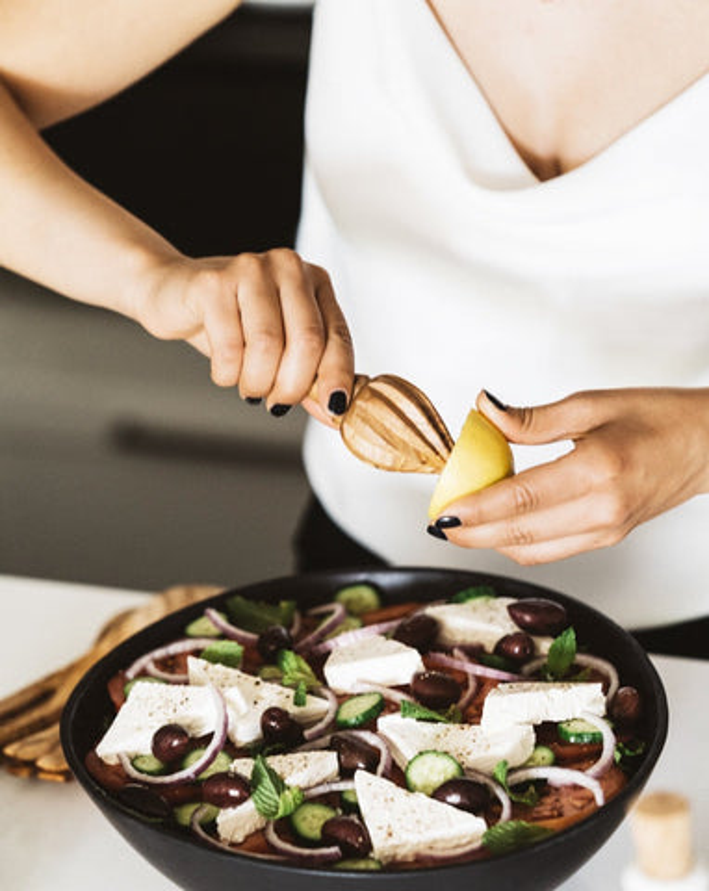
object length the feta cheese cube seen at (457, 741) (millimetres) ... 75
the greek salad seen at (370, 730) length estimate (millimetres) ... 270
the greek salad seen at (370, 730) distance from viewpoint (millimetres) ... 982
approx. length of the kalamata olive seen at (463, 795) (millimetres) ... 25
